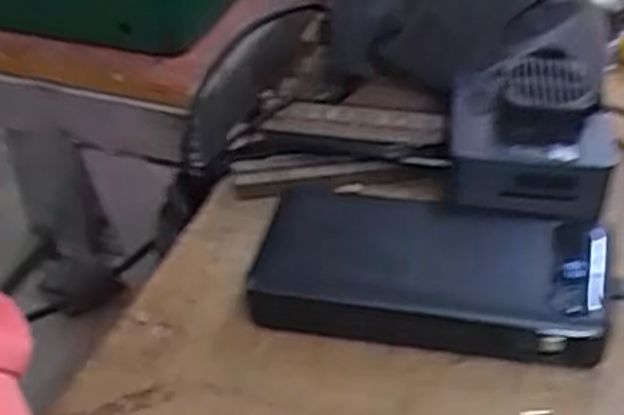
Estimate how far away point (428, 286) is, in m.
0.363
